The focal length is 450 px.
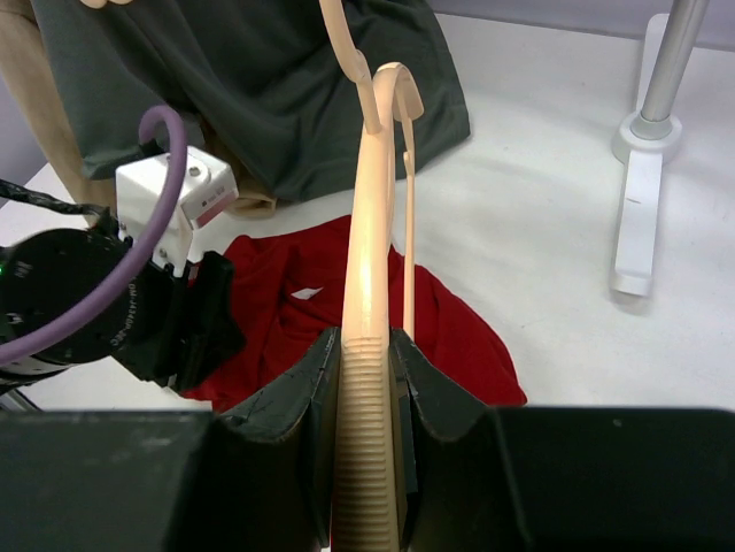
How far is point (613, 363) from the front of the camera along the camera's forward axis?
1.200 ft

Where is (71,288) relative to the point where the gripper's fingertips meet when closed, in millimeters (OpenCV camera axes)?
(-117, -15, 31)

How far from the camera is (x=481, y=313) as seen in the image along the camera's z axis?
411 millimetres

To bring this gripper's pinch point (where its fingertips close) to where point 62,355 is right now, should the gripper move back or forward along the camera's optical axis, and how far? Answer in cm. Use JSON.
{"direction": "forward", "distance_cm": 3.2}

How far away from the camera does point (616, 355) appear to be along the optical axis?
36.8 centimetres

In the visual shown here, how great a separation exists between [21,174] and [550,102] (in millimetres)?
750

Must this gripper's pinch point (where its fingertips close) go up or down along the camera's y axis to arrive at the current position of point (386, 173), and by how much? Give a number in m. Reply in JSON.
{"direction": "up", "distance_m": 0.057}

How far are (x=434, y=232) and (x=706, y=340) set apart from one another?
24.8 cm

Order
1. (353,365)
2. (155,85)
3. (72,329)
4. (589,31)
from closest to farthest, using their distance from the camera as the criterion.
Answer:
(353,365) → (72,329) → (155,85) → (589,31)

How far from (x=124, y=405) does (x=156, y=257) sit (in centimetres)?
24.5

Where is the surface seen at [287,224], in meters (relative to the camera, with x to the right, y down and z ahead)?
(-0.086, -0.056, 0.513)

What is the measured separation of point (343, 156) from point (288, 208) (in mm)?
92

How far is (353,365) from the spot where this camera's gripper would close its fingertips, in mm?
32

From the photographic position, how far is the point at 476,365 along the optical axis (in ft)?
1.058

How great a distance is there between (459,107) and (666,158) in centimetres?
22.2

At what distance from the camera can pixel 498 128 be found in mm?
519

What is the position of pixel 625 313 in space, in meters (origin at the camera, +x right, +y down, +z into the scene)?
(0.224, 0.033, 0.384)

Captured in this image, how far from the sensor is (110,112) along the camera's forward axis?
0.317m

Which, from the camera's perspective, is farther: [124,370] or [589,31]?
[589,31]

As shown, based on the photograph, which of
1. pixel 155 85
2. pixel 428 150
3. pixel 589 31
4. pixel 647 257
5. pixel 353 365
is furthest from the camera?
pixel 589 31

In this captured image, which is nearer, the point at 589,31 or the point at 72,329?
the point at 72,329

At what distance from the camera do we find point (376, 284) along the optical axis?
0.131m

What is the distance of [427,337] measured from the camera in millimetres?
336

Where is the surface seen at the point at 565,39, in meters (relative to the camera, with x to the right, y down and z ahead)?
(0.258, -0.298, 0.570)

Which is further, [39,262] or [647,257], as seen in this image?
[647,257]

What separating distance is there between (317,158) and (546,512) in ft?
1.795

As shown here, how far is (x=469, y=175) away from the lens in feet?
1.619
